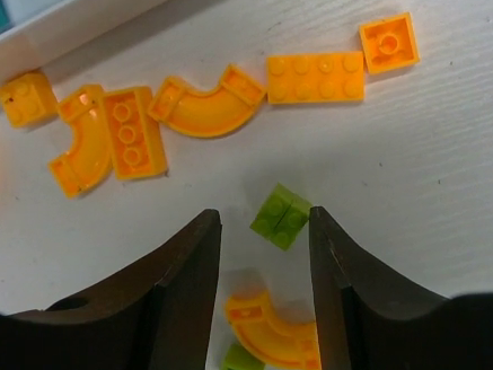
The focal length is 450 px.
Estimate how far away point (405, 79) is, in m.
0.151
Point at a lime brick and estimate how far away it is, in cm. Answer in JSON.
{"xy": [280, 216], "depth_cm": 16.4}
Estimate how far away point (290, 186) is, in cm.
16.4
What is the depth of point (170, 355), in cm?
8.4
